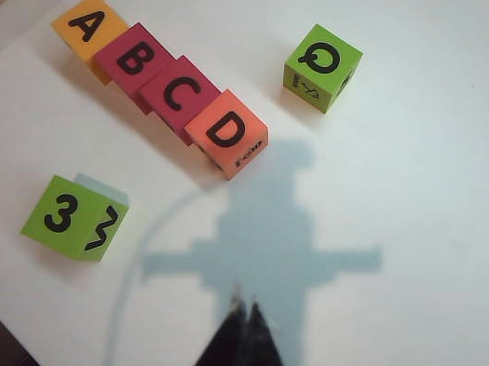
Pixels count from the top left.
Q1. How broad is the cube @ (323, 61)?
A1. About 5.4 centimeters.

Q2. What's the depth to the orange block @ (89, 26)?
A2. About 37.6 centimeters.

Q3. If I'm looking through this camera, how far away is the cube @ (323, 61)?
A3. About 37.7 centimeters.

